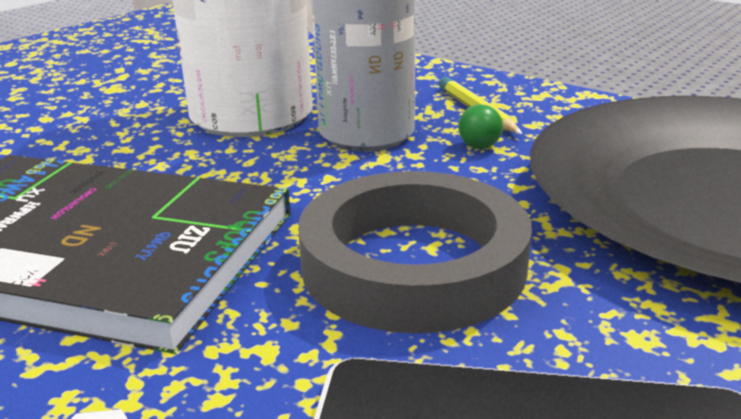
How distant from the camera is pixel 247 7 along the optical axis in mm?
456

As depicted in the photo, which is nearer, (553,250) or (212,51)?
(553,250)

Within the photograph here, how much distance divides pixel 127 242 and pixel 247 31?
0.570ft

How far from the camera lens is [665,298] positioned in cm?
32.8

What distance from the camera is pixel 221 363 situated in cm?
29.5

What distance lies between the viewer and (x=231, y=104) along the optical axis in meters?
0.484

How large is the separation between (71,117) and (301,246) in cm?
29.1

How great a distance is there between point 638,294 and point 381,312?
117 mm

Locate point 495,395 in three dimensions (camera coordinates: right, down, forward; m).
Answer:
(0.044, 0.066, 0.264)

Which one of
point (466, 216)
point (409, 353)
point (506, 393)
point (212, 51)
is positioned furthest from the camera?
point (212, 51)

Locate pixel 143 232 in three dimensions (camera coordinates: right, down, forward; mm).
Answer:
(-108, 11, 356)

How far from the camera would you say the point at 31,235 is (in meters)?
0.356

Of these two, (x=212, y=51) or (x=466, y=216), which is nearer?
(x=466, y=216)

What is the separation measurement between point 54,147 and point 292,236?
0.209 m

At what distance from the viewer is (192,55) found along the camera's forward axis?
1.572ft

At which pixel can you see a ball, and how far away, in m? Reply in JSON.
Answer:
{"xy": [481, 127], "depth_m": 0.458}

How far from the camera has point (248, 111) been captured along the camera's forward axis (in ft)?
1.595

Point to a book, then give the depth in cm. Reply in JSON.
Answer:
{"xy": [125, 248], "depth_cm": 34.3}

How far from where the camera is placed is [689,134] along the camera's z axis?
46.9 cm
